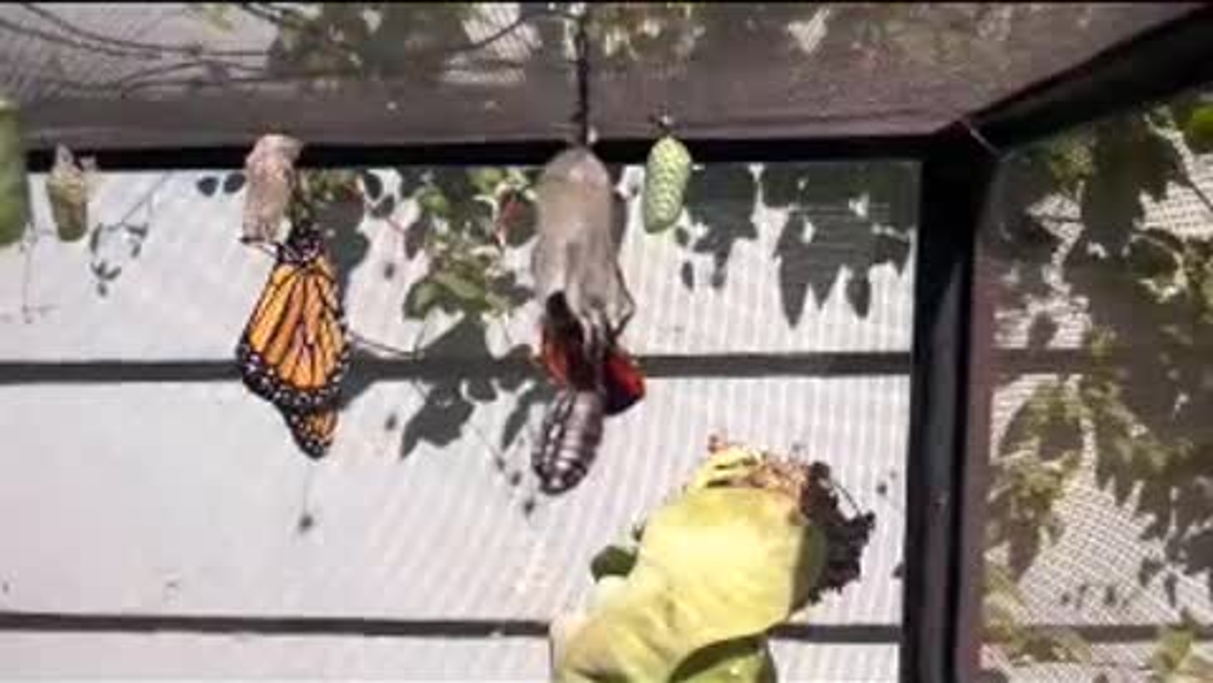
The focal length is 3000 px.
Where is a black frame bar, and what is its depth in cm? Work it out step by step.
Pixel: (504, 150)
Endpoints: (26, 158), (928, 142)
Apparent span = sqrt((928 - 26)^2 + (158 - 142)^2) = 902 px
Real span: about 25.9 cm
Distance from the camera = focal length * real span / apparent span = 3000 * 25.9 / 902 = 86.1 cm
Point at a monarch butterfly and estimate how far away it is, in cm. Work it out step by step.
Pixel: (299, 340)
Endpoints: (296, 223), (304, 451)
Apparent span = sqrt((304 - 296)^2 + (451 - 223)^2) = 228 px
Real span: about 6.5 cm
Distance from the camera = focal length * real span / apparent span = 3000 * 6.5 / 228 = 85.5 cm
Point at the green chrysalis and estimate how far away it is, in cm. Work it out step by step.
Pixel: (665, 183)
Endpoints: (658, 231), (673, 137)
Apparent span = sqrt((673 - 658)^2 + (231 - 137)^2) = 95 px
Real span: about 2.5 cm
Distance from the camera = focal length * real span / apparent span = 3000 * 2.5 / 95 = 78.9 cm
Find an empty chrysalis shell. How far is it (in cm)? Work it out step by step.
Pixel: (269, 185)
Endpoints: (259, 241), (279, 135)
Apparent span = sqrt((279 - 259)^2 + (241 - 135)^2) = 108 px
Real span: about 2.9 cm
Distance from the camera = focal length * real span / apparent span = 3000 * 2.9 / 108 = 80.6 cm
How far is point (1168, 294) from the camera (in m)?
0.864
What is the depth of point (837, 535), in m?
0.864
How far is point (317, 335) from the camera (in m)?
0.865
